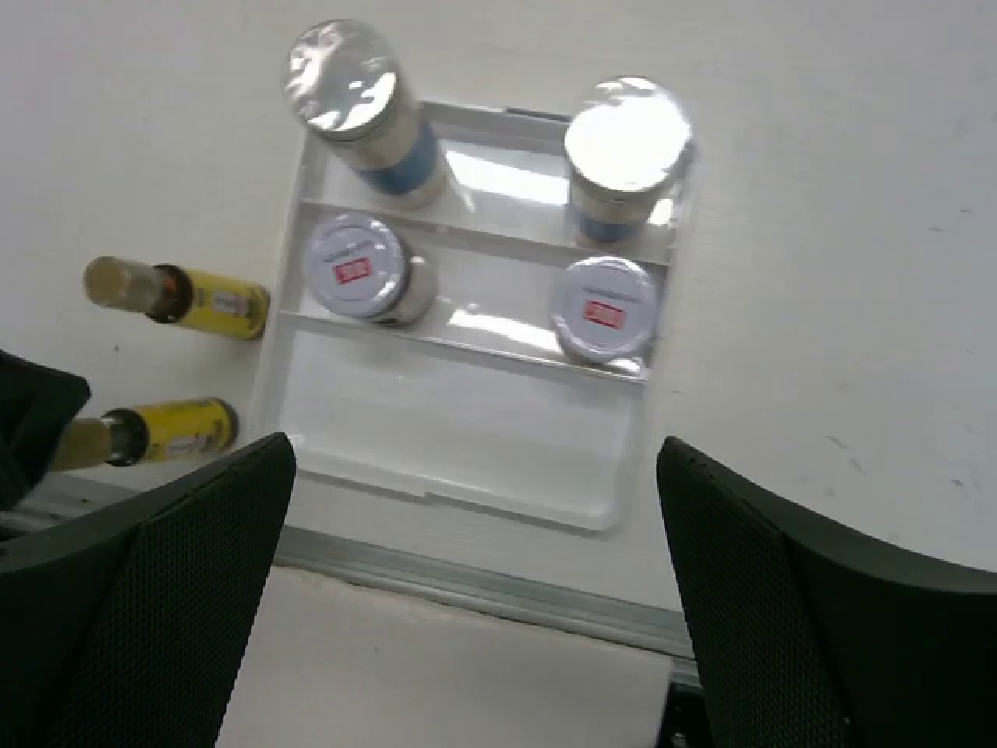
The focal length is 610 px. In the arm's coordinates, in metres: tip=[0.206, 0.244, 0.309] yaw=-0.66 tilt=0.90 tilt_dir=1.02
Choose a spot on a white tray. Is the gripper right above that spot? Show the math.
White tray: pixel (461, 405)
Going straight down, the gripper lands at: (545, 409)
Gap right in the image ≈ -0.061 m
Gap up in the image ≈ 0.002 m
Image right, in the arm's axes = (cos(yaw), sin(yaw)) = (cos(-0.66), sin(-0.66)) = (0.790, -0.613)
Image up, in the arm's axes = (-sin(yaw), cos(yaw)) = (0.613, 0.790)
Move = gap right · image right + gap up · image up = -0.061 · (0.790, -0.613) + 0.002 · (0.613, 0.790) = (-0.047, 0.039) m
New position = tip + move = (0.206, 0.244) + (-0.047, 0.039) = (0.159, 0.283) m
Distance to move = √((-0.047)² + 0.039²) = 0.061 m
Lined up (within 0.02 m)? 0.061 ≥ 0.02, so no
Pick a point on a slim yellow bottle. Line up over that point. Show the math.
Slim yellow bottle: pixel (195, 299)
Going straight down, the gripper lands at: (545, 409)
Gap right in the image ≈ -0.212 m
Gap up in the image ≈ 0.069 m
Image right, in the arm's axes = (cos(yaw), sin(yaw)) = (cos(-0.66), sin(-0.66)) = (0.790, -0.613)
Image up, in the arm's axes = (-sin(yaw), cos(yaw)) = (0.613, 0.790)
Move = gap right · image right + gap up · image up = -0.212 · (0.790, -0.613) + 0.069 · (0.613, 0.790) = (-0.125, 0.184) m
New position = tip + move = (0.206, 0.244) + (-0.125, 0.184) = (0.081, 0.428) m
Distance to move = √((-0.125)² + 0.184²) = 0.222 m
Lined up already (within 0.02 m)? 0.222 ≥ 0.02, so no
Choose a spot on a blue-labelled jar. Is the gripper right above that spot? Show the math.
Blue-labelled jar: pixel (348, 92)
Going straight down, the gripper lands at: (545, 409)
Gap right in the image ≈ -0.090 m
Gap up in the image ≈ 0.163 m
Image right, in the arm's axes = (cos(yaw), sin(yaw)) = (cos(-0.66), sin(-0.66)) = (0.790, -0.613)
Image up, in the arm's axes = (-sin(yaw), cos(yaw)) = (0.613, 0.790)
Move = gap right · image right + gap up · image up = -0.090 · (0.790, -0.613) + 0.163 · (0.613, 0.790) = (0.029, 0.184) m
New position = tip + move = (0.206, 0.244) + (0.029, 0.184) = (0.235, 0.428) m
Distance to move = √(0.029² + 0.184²) = 0.186 m
Lined up (within 0.02 m)? 0.186 ≥ 0.02, so no
